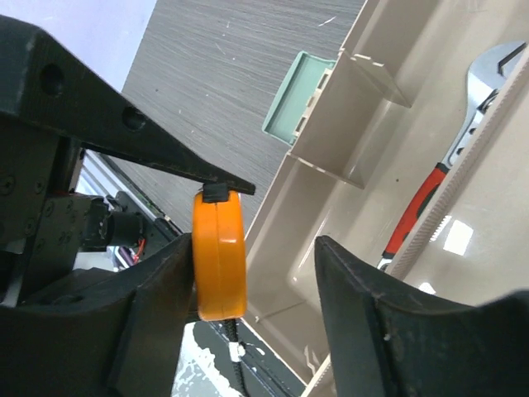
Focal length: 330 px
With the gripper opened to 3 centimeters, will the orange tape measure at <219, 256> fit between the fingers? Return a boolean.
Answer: true
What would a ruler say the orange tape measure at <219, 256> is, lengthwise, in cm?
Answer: about 5.0 centimeters
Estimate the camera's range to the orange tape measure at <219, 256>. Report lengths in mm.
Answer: about 125 millimeters
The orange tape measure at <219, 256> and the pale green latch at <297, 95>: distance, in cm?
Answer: about 24.2 centimeters
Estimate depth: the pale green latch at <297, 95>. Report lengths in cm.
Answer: about 32.3 centimeters
